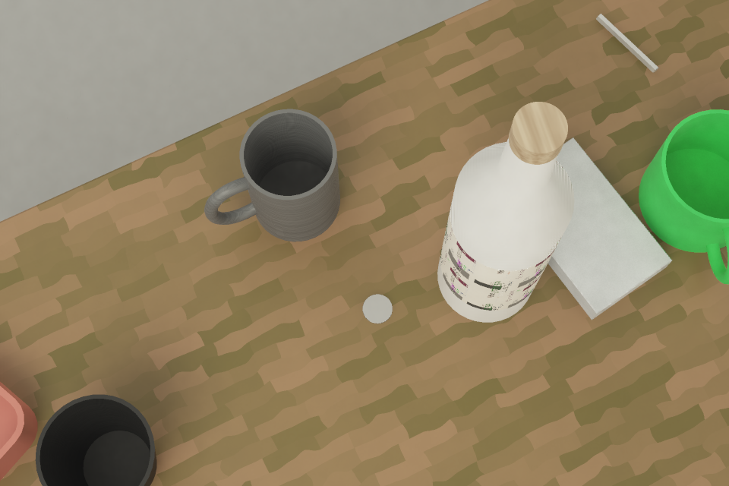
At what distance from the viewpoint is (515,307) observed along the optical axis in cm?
86.8

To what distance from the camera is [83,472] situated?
0.859m

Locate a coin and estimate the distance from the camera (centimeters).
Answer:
[377,308], 89.7 centimeters

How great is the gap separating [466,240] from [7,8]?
53.01 inches

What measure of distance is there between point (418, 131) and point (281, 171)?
11.7cm

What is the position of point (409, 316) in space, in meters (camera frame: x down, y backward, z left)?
(0.057, -0.898, -0.035)

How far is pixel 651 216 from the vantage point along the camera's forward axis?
90.2cm

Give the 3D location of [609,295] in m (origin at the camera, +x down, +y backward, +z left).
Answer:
(0.040, -0.879, -0.187)

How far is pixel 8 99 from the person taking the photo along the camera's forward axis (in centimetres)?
181.3

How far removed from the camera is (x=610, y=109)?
948 mm

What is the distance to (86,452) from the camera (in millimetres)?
864

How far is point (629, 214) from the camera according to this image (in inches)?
35.35

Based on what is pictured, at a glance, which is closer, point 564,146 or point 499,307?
point 499,307

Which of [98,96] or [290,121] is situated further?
[98,96]

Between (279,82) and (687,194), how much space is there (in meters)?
1.003

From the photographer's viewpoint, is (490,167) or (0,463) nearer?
(490,167)

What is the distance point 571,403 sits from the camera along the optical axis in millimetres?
877

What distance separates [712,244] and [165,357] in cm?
43.1
